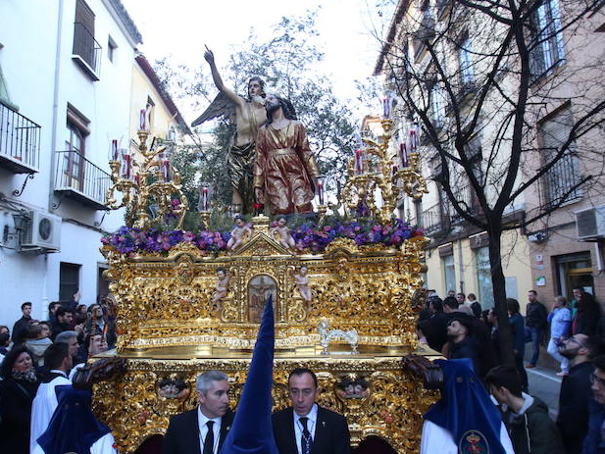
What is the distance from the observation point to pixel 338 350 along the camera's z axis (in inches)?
171

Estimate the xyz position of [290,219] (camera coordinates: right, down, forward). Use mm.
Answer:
(-142, -87, 5490)

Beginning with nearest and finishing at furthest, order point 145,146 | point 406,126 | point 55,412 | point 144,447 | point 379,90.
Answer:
1. point 55,412
2. point 144,447
3. point 145,146
4. point 406,126
5. point 379,90

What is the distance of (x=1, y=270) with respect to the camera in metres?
9.04

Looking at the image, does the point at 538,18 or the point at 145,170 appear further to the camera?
the point at 538,18

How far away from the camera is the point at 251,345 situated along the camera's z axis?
4.38m

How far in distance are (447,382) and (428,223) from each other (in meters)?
16.5

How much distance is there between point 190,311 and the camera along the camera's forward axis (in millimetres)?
4624

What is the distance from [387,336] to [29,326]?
3977 mm

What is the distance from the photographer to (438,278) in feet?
65.3

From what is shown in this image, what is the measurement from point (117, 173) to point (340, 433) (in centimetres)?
340

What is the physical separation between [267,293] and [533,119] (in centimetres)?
769

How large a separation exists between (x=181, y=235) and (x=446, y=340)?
384 cm

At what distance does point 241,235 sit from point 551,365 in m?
9.51

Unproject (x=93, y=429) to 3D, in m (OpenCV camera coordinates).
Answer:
(-1.53, 1.48, 3.29)

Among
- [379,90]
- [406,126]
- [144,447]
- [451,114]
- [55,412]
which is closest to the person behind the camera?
[55,412]

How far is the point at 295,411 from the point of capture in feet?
10.7

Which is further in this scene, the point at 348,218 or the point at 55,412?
the point at 348,218

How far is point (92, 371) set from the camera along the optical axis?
11.2 ft

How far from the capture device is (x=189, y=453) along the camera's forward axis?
122 inches

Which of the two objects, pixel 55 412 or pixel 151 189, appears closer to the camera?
pixel 55 412

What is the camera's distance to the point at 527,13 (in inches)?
222

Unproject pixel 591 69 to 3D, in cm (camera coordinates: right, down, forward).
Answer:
(542, -296, 956)
